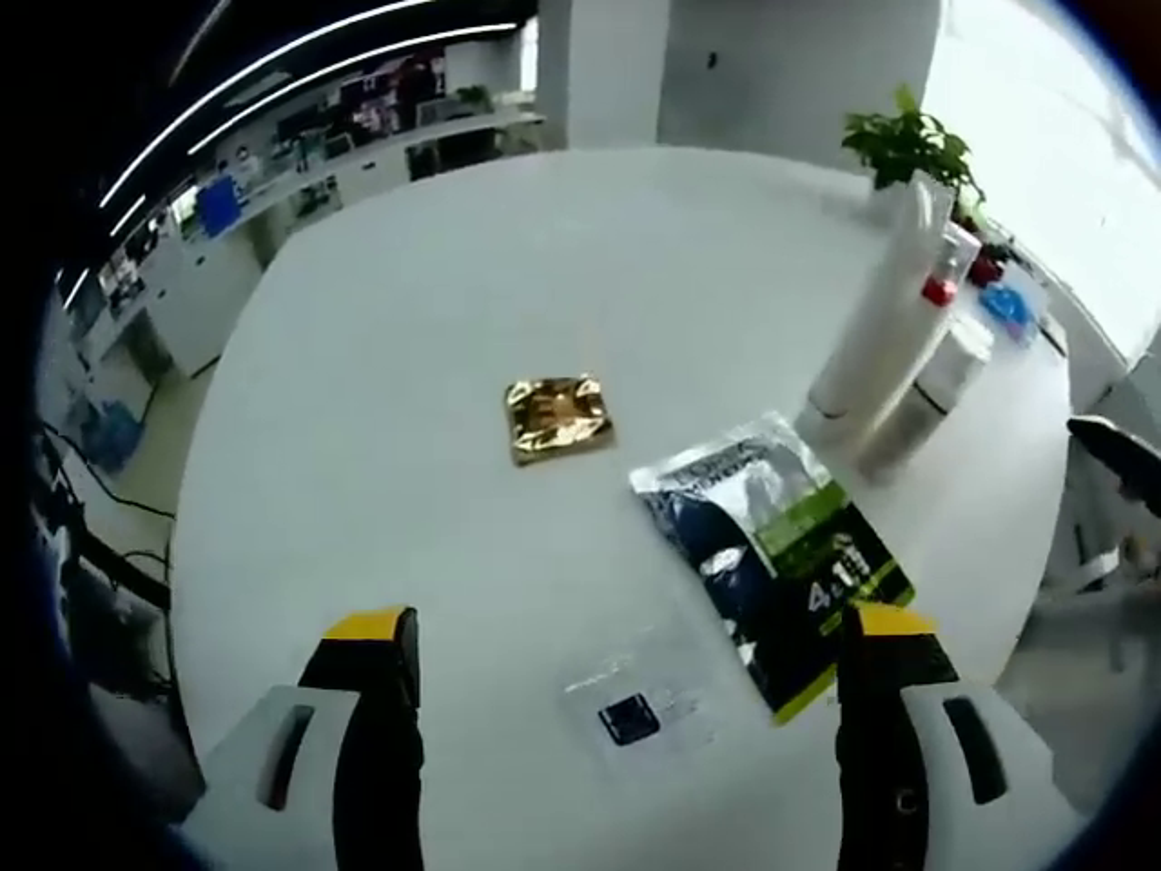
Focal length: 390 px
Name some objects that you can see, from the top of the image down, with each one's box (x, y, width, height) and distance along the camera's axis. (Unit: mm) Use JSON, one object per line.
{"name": "white bottle", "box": [796, 172, 156, 274], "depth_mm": 165}
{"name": "gold foil packet", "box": [504, 376, 109, 90], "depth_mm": 239}
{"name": "black green foil pouch", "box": [629, 414, 285, 310], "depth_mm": 191}

